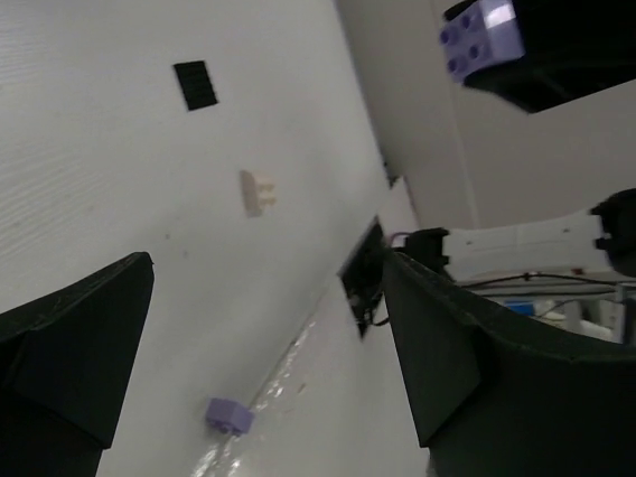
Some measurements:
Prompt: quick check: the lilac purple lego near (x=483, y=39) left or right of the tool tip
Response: right

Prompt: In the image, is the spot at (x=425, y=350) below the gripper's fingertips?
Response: yes

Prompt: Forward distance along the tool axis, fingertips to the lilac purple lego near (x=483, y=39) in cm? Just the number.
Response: 11.9

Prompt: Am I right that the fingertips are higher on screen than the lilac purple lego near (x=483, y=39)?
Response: no

